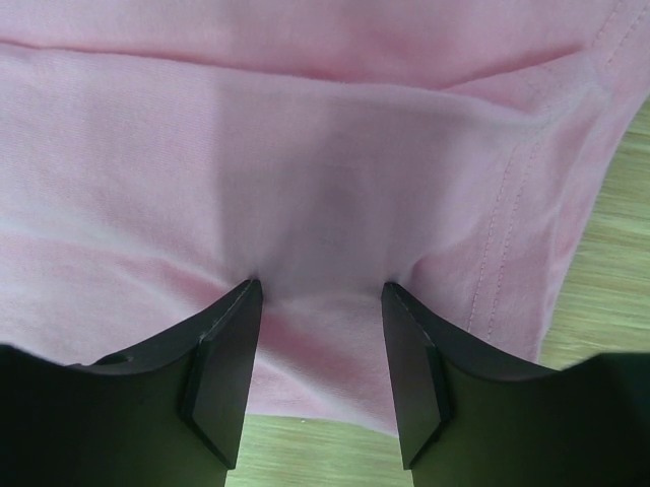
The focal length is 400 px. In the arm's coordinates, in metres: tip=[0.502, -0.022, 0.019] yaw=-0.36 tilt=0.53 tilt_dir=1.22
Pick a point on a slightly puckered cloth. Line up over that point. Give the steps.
Slightly puckered cloth: pixel (306, 152)
Spot straight below the gripper: (319, 287)
Offset right in the picture ≈ -0.004 m
Offset up in the picture ≈ 0.051 m
Picture right, in the arm's axes = (cos(yaw), sin(yaw)) = (cos(-0.36), sin(-0.36)) = (0.936, -0.352)
Picture up, in the arm's axes = (-sin(yaw), cos(yaw)) = (0.352, 0.936)
Move = offset right × picture right + offset up × picture up = -0.004 × (0.936, -0.352) + 0.051 × (0.352, 0.936) = (0.014, 0.049) m
Goal = tip + move = (0.502, -0.022) + (0.014, 0.049) = (0.516, 0.027) m
Length of the move = √(0.014² + 0.049²) = 0.051 m
Lined up to begin with (within 0.02 m)? 0.051 ≥ 0.02, so no
